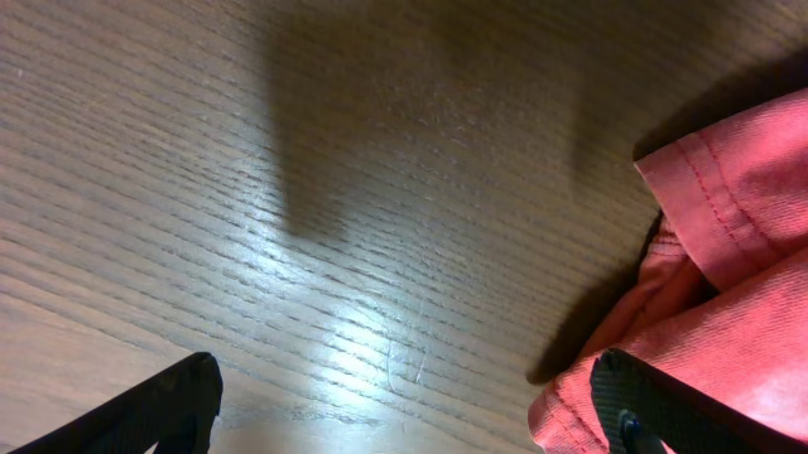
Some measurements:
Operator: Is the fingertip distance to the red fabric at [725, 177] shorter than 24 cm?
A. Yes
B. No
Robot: A.
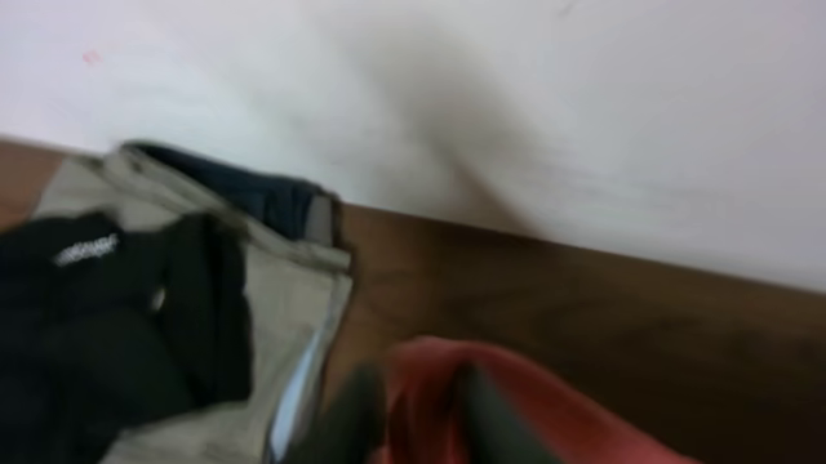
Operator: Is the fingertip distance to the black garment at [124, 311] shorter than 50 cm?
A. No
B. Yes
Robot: B.
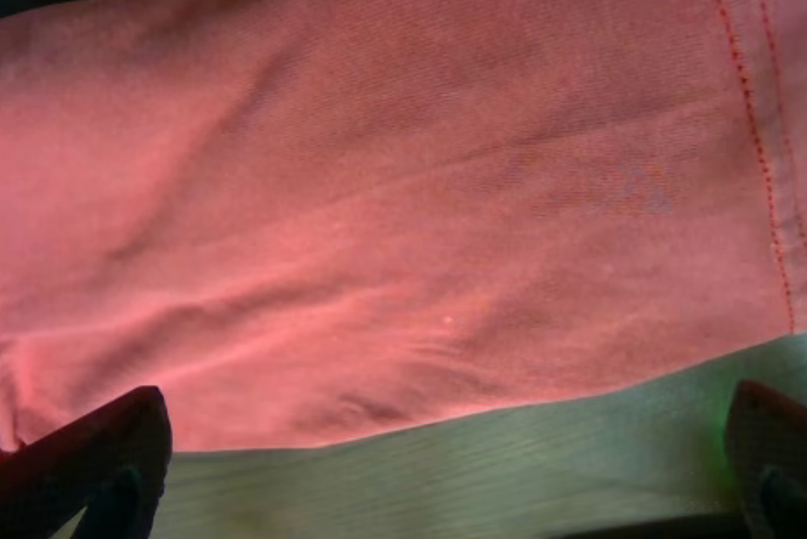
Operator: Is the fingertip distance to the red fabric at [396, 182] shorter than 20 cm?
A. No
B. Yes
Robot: B.
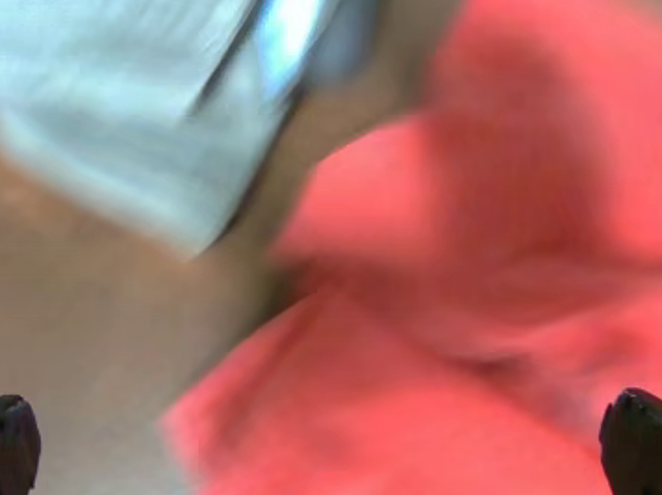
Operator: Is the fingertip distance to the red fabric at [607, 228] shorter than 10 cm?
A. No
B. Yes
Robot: A.
